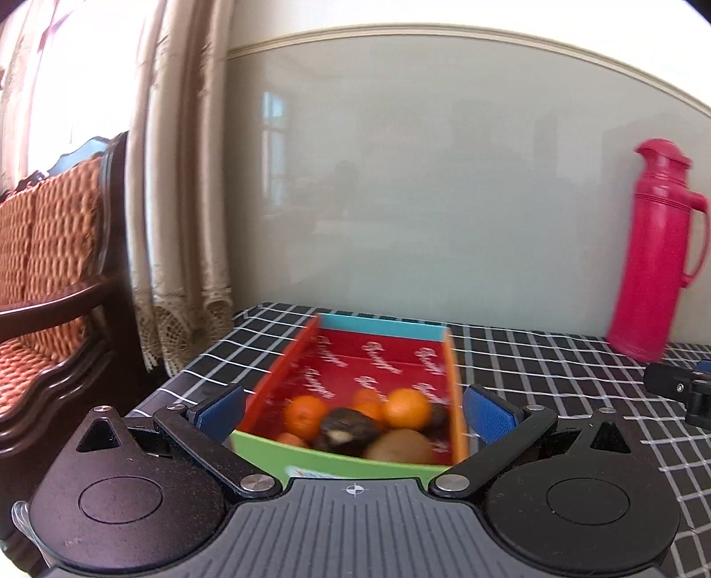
Estimate the camera's range to the spot at pixel (567,95). Answer in a sentence. The spot at pixel (567,95) has a depth from the camera of 41.6 cm.
Need to know the nearer one: the spot at pixel (162,423) or the spot at pixel (492,226). Answer in a sentence. Comparing the spot at pixel (162,423) and the spot at pixel (492,226), the smaller distance from the camera belongs to the spot at pixel (162,423).
Find the distance between the spot at pixel (532,287) and the camera. Answer in a sentence. The depth at the spot at pixel (532,287) is 54.6 cm.
What's the z-distance of the spot at pixel (369,217) from the camera? Answer in a sentence. The z-distance from the camera to the spot at pixel (369,217) is 58.2 cm.
Calculate the distance from the spot at pixel (369,217) to the spot at pixel (532,287). Answer in a sentence. Measured point to point, the spot at pixel (369,217) and the spot at pixel (532,287) are 32.4 cm apart.
So how far away from us is the spot at pixel (589,85) in this picture? Answer in a sentence. The depth at the spot at pixel (589,85) is 39.3 cm.
